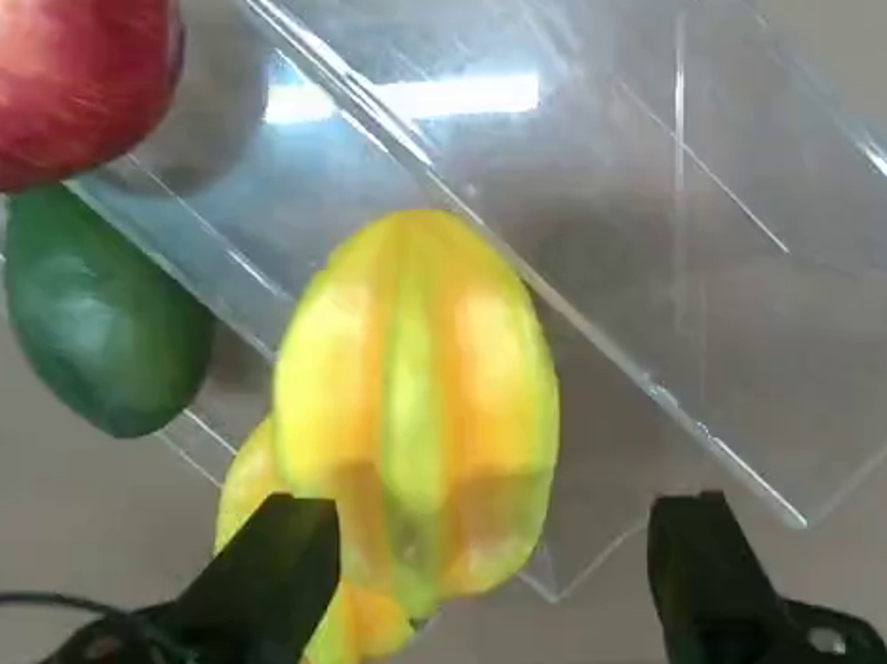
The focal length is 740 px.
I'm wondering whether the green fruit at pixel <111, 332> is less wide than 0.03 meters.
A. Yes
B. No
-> B. No
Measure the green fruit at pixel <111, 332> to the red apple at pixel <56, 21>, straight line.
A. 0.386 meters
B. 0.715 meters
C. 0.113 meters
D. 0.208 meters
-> C. 0.113 meters
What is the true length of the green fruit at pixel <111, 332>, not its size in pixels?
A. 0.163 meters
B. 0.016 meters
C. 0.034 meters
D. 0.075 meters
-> D. 0.075 meters
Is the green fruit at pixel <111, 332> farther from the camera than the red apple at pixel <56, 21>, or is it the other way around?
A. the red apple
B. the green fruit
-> B. the green fruit
